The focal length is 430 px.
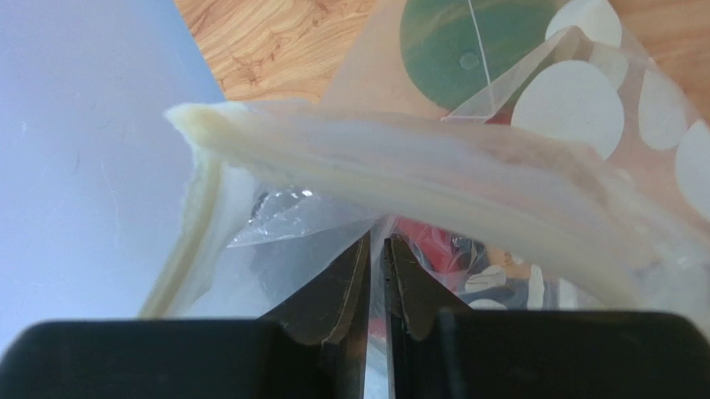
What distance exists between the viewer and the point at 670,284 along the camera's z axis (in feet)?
0.65

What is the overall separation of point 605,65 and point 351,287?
17.4cm

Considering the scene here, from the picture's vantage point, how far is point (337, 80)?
0.36 m

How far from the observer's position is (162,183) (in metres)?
0.61

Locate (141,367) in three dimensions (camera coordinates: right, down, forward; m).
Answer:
(-0.016, 0.013, 0.033)

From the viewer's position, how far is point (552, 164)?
0.22m

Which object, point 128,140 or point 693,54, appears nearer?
point 693,54

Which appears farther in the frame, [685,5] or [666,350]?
[685,5]

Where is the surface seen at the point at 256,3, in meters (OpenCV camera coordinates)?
(-0.092, -0.185, 0.406)

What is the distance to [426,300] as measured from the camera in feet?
0.28

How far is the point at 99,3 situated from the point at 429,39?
48.4 cm

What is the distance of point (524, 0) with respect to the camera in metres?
0.21

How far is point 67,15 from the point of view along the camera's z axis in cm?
53.6

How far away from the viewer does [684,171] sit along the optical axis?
19.5 cm

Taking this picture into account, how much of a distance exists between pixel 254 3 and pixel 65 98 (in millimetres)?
305

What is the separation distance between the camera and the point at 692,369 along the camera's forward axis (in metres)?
0.03

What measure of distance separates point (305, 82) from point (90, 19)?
331 millimetres

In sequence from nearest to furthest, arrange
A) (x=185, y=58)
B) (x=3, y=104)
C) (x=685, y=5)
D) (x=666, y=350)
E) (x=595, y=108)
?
(x=666, y=350) → (x=685, y=5) → (x=595, y=108) → (x=3, y=104) → (x=185, y=58)

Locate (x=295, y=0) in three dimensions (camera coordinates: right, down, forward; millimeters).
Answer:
(-49, -167, 359)

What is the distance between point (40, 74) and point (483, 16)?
54.3cm

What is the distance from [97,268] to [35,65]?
26.2 centimetres

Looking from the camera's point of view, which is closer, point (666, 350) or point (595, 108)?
point (666, 350)

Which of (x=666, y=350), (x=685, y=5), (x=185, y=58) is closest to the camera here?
(x=666, y=350)
